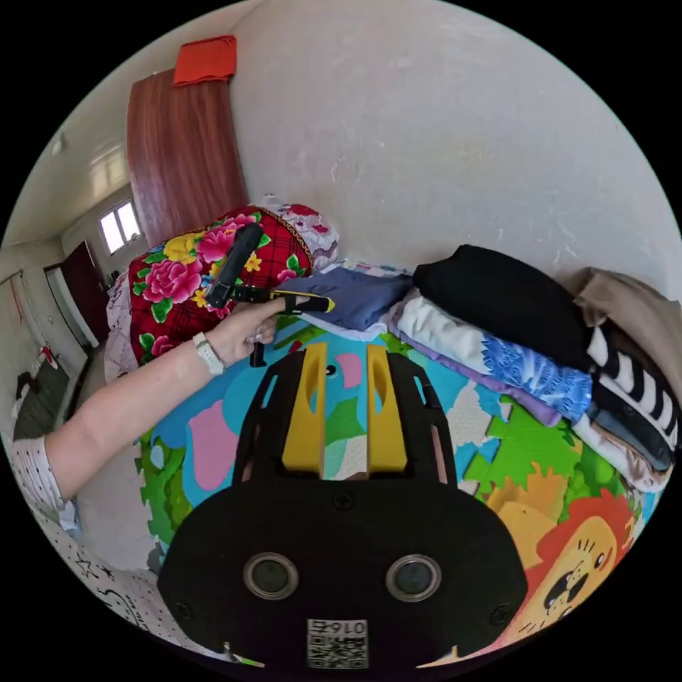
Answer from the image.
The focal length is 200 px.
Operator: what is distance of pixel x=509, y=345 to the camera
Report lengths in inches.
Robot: I'd say 9.0 inches.
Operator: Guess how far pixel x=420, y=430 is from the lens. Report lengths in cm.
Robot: Depth: 6.8 centimeters.
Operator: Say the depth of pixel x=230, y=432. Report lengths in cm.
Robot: Pixel x=230, y=432 sits about 28.2 centimeters away.
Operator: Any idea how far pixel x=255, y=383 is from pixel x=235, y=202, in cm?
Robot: Straight line: 121.6 centimeters.
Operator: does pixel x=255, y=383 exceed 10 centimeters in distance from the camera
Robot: Yes.
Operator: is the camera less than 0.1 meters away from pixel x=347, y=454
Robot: No.
